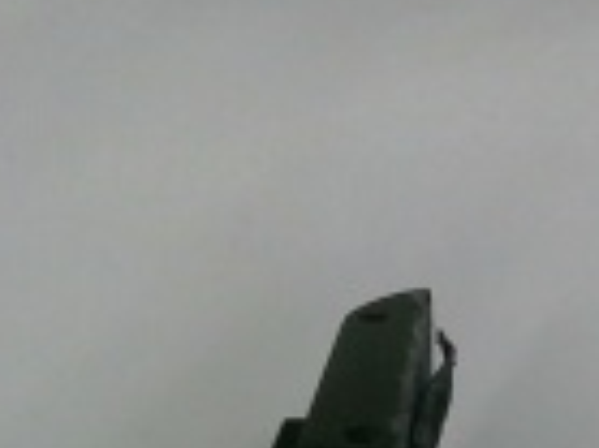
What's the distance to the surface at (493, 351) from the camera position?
It's about 18.5 centimetres away.
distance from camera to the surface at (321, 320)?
That's 19.3 centimetres.
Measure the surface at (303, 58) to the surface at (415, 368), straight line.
Looks like 16.3 centimetres.
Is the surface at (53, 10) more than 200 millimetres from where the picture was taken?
yes
